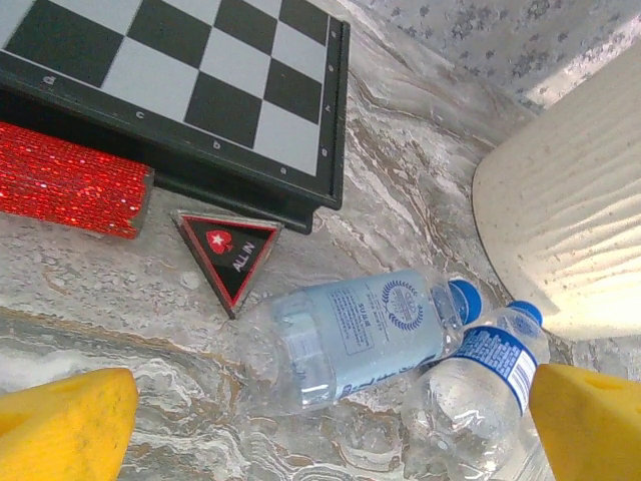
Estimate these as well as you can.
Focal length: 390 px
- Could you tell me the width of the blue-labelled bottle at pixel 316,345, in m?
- approx. 0.052 m
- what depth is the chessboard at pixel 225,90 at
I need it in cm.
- approx. 22.8 cm
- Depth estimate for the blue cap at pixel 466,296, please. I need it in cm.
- approx. 26.4 cm
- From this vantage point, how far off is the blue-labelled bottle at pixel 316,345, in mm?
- approx. 178 mm
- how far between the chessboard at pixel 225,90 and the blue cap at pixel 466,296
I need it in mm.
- approx. 200 mm
